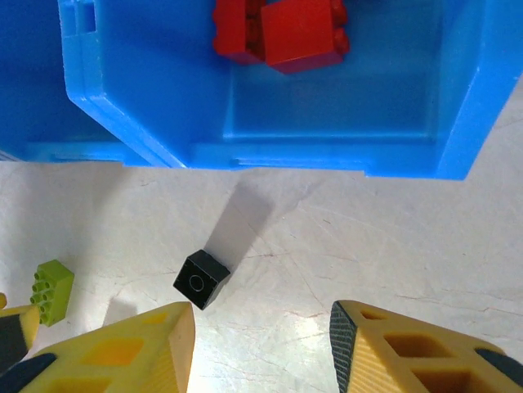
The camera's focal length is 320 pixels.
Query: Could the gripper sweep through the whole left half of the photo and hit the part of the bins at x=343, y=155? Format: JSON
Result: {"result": "no"}
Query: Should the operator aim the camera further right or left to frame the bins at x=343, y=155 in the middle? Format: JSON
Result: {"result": "right"}
